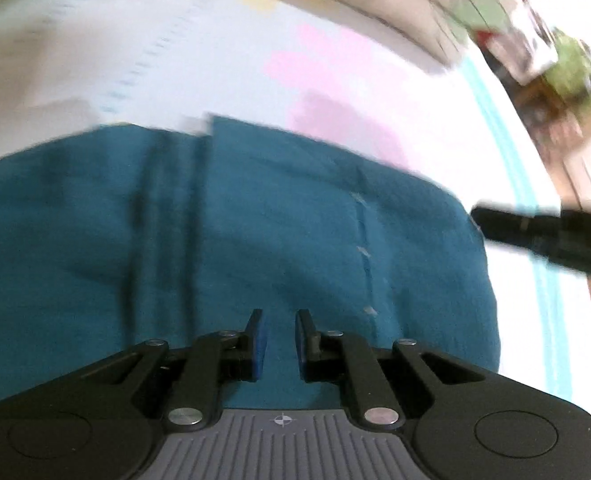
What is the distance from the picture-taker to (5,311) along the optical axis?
113mm

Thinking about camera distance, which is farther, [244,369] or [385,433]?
[244,369]

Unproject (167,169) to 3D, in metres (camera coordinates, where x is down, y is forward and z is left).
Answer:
(-0.042, 0.183, 0.076)

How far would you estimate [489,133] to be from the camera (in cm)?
47.6

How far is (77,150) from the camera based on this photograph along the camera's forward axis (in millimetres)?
163

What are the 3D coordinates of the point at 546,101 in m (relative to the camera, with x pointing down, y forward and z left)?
(-0.769, 1.306, -1.386)

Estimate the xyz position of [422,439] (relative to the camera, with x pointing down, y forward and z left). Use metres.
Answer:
(0.038, 0.052, -0.025)

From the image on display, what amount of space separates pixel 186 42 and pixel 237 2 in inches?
5.56

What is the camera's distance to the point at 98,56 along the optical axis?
0.214 meters

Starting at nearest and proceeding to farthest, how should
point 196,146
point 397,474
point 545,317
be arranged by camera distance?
1. point 397,474
2. point 196,146
3. point 545,317

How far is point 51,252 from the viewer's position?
0.137 m

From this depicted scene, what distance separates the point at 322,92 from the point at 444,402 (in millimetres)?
307

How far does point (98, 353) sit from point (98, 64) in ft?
0.743

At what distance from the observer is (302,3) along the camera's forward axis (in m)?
0.402

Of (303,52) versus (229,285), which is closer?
(229,285)

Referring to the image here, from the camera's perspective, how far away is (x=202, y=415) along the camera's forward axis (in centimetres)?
5.9

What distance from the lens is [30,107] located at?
0.169 meters

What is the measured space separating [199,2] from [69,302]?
0.361 metres

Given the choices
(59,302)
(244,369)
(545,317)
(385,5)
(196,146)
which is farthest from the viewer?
(385,5)

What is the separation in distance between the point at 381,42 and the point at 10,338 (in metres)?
0.562

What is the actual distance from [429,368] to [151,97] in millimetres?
246

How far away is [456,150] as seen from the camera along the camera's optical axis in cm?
38.1
